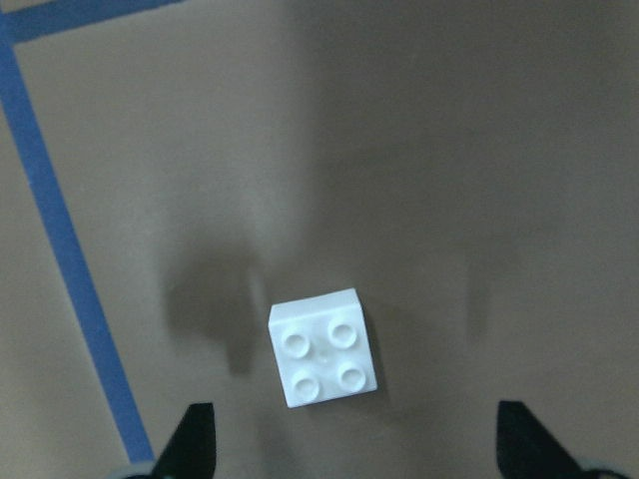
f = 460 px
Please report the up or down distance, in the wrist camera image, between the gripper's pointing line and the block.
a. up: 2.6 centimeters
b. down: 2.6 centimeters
a. up: 2.6 centimeters
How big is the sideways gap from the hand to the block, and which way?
Left: 1.4 centimeters.
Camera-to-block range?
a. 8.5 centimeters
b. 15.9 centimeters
b. 15.9 centimeters
